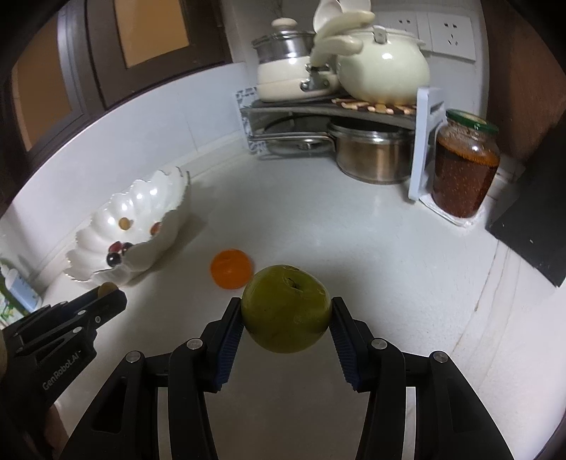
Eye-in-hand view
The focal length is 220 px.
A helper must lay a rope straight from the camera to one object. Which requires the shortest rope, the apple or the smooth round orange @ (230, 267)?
the apple
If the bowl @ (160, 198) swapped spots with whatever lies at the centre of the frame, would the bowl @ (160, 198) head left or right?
right
